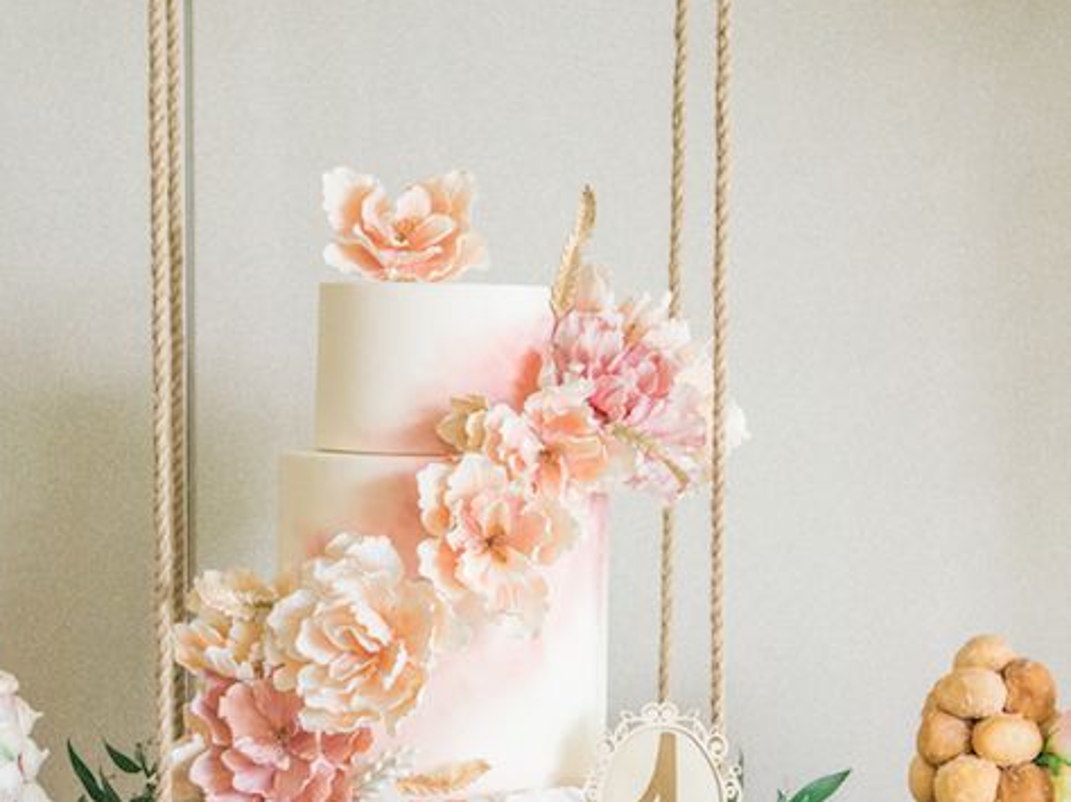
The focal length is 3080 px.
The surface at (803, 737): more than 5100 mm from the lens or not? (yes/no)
No
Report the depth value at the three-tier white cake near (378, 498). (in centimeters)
180.9 cm
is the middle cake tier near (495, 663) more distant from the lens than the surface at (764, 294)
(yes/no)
No
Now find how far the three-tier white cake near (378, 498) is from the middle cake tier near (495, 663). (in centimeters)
11.9 cm
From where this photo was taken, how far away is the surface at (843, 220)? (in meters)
2.200 m
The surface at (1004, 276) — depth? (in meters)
2.210 m
